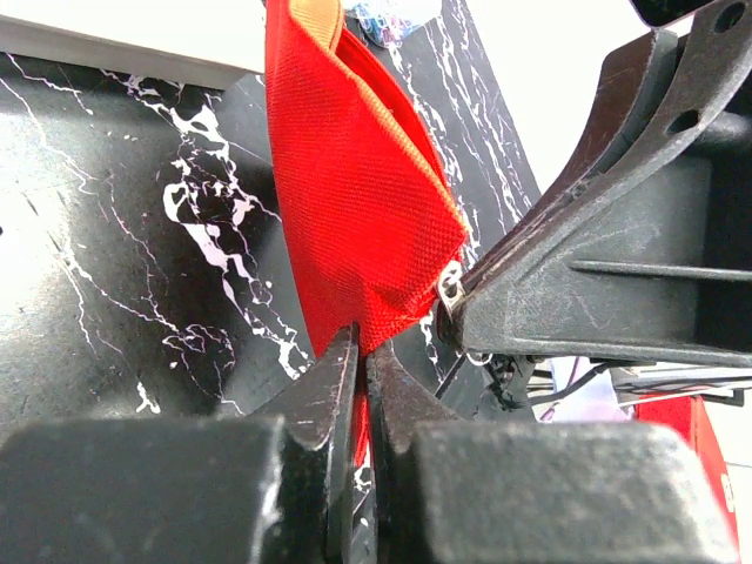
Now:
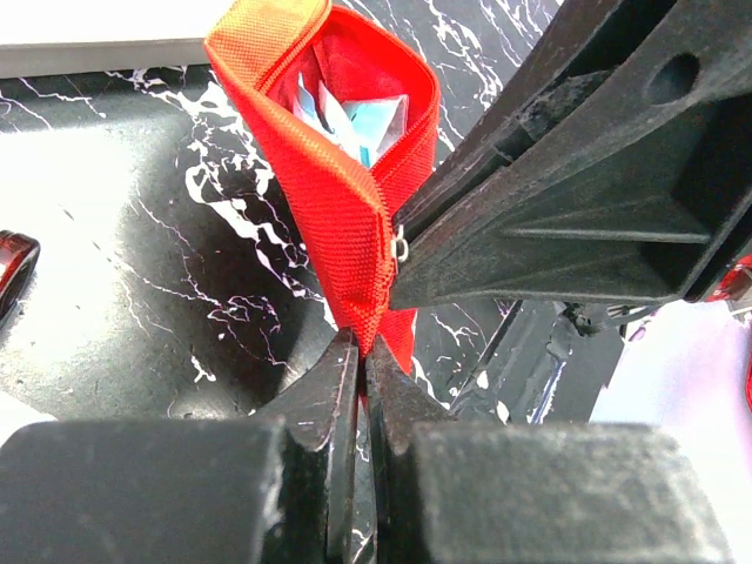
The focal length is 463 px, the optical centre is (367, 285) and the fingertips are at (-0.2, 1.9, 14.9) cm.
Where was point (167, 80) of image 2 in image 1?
[162, 93]
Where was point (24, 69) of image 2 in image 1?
[18, 47]
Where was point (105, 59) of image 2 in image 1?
[106, 57]
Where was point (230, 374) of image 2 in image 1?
[176, 407]
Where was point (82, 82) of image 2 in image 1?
[74, 74]
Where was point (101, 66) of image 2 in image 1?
[99, 63]
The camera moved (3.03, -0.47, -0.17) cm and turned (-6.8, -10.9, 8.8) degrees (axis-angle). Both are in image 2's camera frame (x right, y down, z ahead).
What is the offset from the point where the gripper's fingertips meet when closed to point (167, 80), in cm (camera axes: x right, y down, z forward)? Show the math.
Match in image 1: (162, 93)
Lens distortion: small
Corrected for the turn = (162, 93) rotated by (6.8, 10.9, -8.8) degrees = (222, 69)
Shift in x = 222 - 167 = 55 px
Pixels from centre = 222 - 367 = -145 px
Depth = (focal length * move right - pixels from centre * move ahead) / shift = (463 * 3.03 - (-145) * (-0.17)) / 55 = (1402.89 - 24.65) / 55 = 1378.24 / 55 = 25.1 cm
Right of the camera ≈ -11.0 cm
Down from the camera ≈ -11.2 cm
Offset = (right, down, depth) - fingertips = (-11.0, -11.2, 25.1) - (-0.2, 1.9, 14.9) = (-10.8, -13.1, 10.2) cm
Between the fingers? no
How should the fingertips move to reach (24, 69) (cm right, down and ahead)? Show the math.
Match in image 1: (18, 47)
Lens distortion: small
Corrected for the turn = (18, 47) rotated by (6.8, 10.9, -8.8) degrees = (92, 56)
Shift in x = 92 - 24 = 68 px
Pixels from centre = 92 - 367 = -275 px
Depth = (focal length * move right - pixels from centre * move ahead) / shift = (463 * 3.03 - (-275) * (-0.17)) / 68 = (1402.89 - 46.75) / 68 = 1356.14 / 68 = 19.9 cm
Right of the camera ≈ -15.0 cm
Down from the camera ≈ -9.4 cm
Offset = (right, down, depth) - fingertips = (-15.0, -9.4, 19.9) - (-0.2, 1.9, 14.9) = (-14.8, -11.3, 5.0) cm
Between the fingers? no
